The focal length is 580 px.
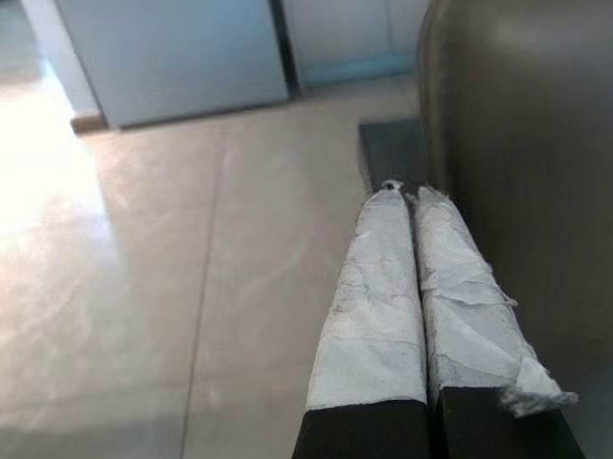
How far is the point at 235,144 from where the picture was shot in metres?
1.904

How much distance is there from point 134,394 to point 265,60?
4.087ft

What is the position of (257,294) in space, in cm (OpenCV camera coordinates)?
(-10.8, 14.6, 130.3)

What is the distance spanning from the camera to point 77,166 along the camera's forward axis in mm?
1947

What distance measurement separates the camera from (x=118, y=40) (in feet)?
6.277

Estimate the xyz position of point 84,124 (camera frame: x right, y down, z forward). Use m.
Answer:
(-0.792, -0.378, 2.131)

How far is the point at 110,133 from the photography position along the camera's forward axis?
6.937 ft

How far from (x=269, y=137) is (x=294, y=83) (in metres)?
0.323

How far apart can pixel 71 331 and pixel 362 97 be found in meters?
1.244

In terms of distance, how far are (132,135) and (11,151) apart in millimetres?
435

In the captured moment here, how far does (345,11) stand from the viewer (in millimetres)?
1981

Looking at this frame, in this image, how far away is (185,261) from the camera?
4.744ft

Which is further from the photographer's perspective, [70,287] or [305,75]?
[305,75]

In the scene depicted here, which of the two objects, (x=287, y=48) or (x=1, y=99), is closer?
(x=287, y=48)

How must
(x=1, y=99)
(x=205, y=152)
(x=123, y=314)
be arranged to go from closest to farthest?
1. (x=123, y=314)
2. (x=205, y=152)
3. (x=1, y=99)

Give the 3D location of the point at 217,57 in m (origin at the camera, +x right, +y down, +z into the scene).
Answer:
(-0.294, -0.579, 1.961)

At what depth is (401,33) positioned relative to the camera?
2034mm

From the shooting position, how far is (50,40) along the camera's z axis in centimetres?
192.7

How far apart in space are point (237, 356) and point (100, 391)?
271mm

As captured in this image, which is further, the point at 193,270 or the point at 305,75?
the point at 305,75

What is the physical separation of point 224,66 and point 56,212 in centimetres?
72.2

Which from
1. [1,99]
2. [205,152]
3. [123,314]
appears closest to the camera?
[123,314]

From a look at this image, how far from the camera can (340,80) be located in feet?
7.039
